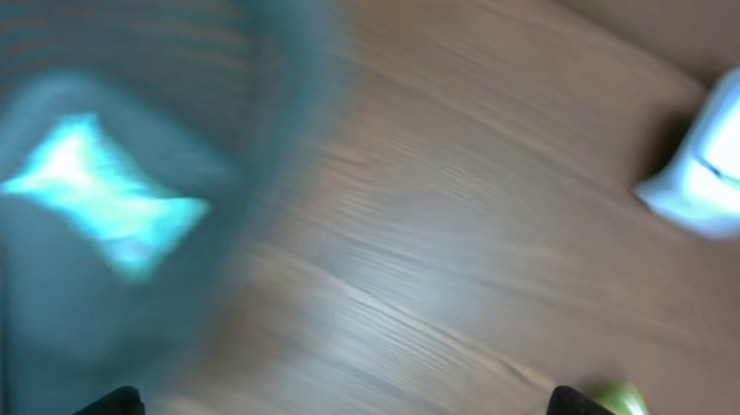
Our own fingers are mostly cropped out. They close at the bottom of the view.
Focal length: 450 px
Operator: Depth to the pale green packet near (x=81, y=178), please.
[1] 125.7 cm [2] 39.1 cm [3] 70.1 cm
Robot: 2
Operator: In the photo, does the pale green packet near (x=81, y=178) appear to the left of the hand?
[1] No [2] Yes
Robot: 2
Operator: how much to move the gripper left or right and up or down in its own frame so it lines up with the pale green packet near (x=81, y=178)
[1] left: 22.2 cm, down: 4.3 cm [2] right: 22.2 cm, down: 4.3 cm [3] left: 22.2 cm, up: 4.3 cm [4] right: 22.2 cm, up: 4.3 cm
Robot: 1
